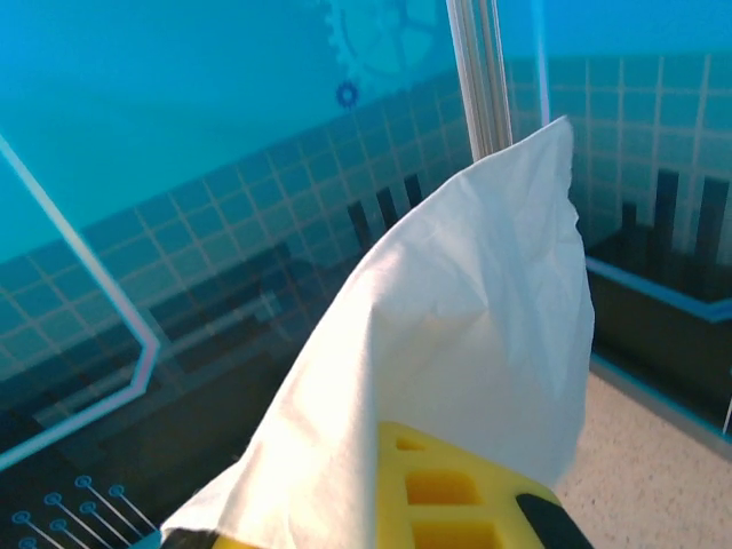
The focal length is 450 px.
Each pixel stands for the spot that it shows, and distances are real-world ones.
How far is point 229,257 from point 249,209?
0.203 feet

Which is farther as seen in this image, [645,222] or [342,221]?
[342,221]

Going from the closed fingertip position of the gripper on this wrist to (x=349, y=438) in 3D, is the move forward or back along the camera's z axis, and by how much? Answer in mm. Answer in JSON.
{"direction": "back", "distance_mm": 20}

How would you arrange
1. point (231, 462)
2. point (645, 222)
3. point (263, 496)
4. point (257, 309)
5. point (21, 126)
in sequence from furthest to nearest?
point (231, 462) → point (257, 309) → point (645, 222) → point (21, 126) → point (263, 496)

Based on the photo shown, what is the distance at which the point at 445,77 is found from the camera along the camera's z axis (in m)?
0.56

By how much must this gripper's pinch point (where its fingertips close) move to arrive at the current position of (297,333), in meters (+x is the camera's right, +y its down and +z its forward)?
(-0.095, 0.039, 0.512)

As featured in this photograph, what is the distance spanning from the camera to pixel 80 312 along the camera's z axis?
47.4 cm

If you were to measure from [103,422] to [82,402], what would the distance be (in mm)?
38

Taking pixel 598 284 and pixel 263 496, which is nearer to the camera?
pixel 263 496

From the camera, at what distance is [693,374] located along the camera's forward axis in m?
0.51

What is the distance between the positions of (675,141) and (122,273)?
566 mm

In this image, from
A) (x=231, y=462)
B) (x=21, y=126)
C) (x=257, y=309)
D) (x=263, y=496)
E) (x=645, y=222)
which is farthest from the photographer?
(x=231, y=462)

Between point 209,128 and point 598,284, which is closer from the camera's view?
point 209,128

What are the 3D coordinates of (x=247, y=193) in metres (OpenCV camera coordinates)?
(-0.136, -0.096, 0.505)

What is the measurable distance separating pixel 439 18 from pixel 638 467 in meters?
0.56

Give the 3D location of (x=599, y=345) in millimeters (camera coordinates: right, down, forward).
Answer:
(332, 96, 636)

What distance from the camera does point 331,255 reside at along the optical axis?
0.58 meters

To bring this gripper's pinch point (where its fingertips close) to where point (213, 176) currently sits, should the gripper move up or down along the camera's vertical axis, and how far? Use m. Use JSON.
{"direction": "up", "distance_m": 0.145}

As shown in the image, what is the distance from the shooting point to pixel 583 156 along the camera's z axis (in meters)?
0.51

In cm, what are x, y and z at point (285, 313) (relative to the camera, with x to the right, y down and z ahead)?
(-10.8, 4.6, 58.7)

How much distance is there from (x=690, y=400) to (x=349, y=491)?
62.8 cm

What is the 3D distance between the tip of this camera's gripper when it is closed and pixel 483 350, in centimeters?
5.1

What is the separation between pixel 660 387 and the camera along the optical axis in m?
0.57

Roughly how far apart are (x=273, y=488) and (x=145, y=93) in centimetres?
46.2

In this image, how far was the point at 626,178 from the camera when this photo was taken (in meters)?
0.47

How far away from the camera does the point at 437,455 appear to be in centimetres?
7.4

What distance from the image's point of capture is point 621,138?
1.496 feet
